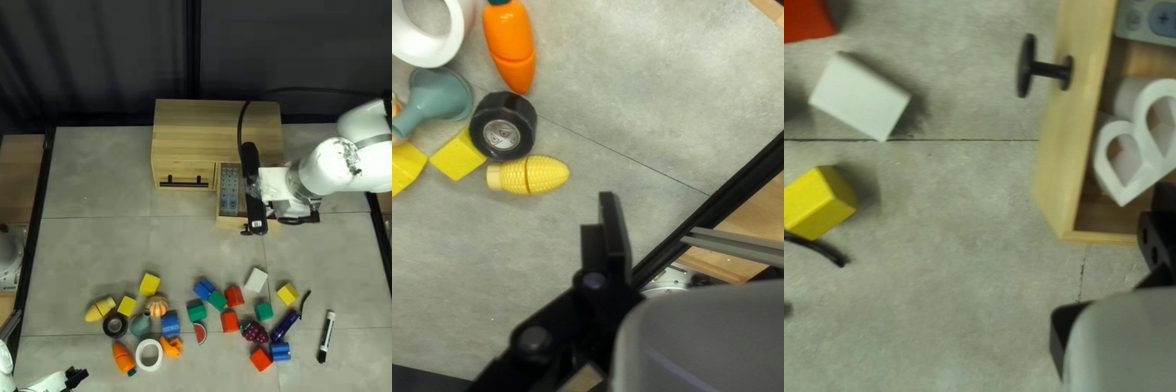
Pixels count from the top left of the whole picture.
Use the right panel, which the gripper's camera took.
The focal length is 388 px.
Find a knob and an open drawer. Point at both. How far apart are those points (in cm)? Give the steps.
Knob: at (1043, 65), depth ≈ 18.9 cm
Open drawer: at (1059, 164), depth ≈ 19.8 cm
Offset in the image plane ≈ 4.8 cm
Depth offset = 19.8 - 18.9 = 0.9 cm
Straight-line distance = √(offset in the image plane² + depth offset²) = √(4.8² + 0.9²) = 4.9 cm
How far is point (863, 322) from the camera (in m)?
0.344
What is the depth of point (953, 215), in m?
0.329
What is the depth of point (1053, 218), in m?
0.202
